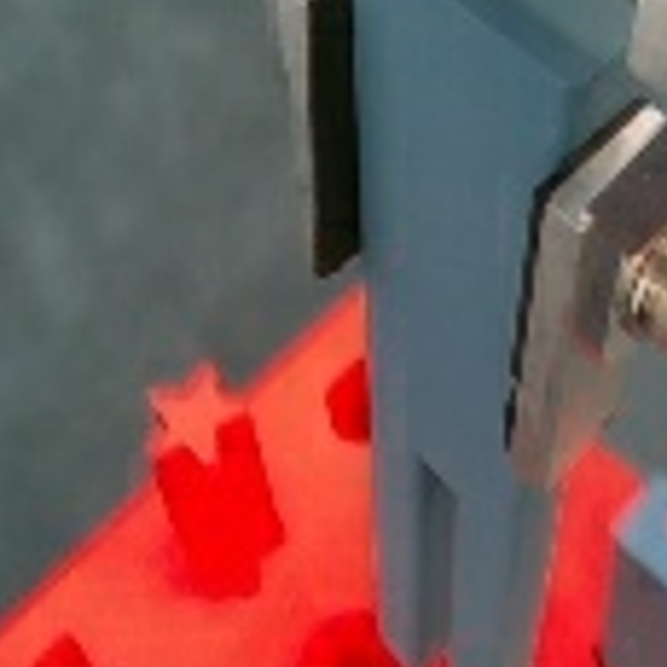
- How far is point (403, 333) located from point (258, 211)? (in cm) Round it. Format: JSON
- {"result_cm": 30}
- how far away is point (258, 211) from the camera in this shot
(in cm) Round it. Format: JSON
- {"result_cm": 45}
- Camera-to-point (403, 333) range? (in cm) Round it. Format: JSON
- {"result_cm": 16}
